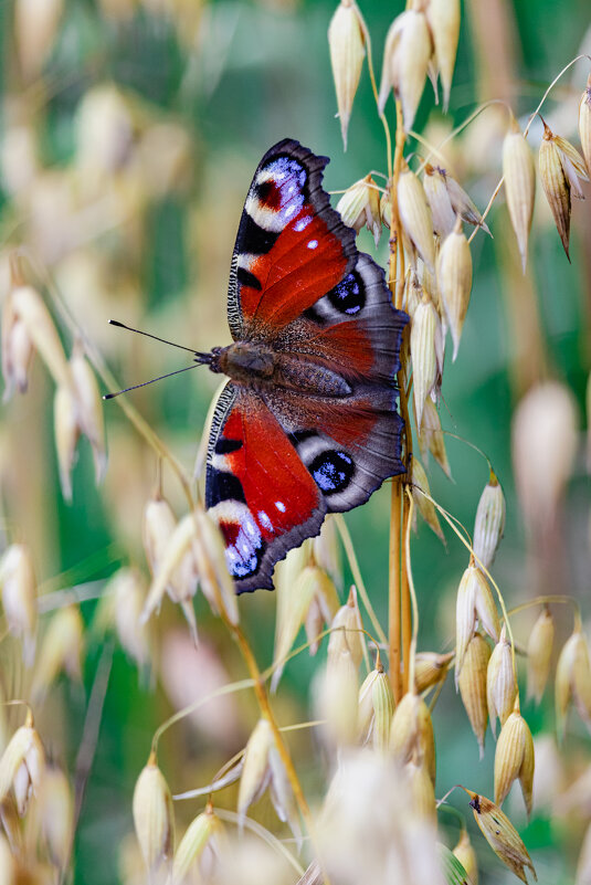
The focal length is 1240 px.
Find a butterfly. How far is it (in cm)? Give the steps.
Position in the image: (301, 371)
Edge pixels: (271, 587), (310, 153)
Size in the image = √((310 - 271)² + (587 - 153)²) = 436 px
True size ≈ 5.9 cm
Distance = focal length × true size / size in the image = 1240 × 5.9 / 436 = 16.8 cm
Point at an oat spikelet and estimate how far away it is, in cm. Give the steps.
Position in the image: (519, 185)
Edge pixels: (514, 117), (525, 271)
Size in the image = √((525 - 514)² + (271 - 117)²) = 154 px
True size ≈ 1.9 cm
Distance = focal length × true size / size in the image = 1240 × 1.9 / 154 = 15.3 cm
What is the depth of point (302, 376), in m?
0.17
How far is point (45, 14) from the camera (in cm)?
20.1
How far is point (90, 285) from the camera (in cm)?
21.0
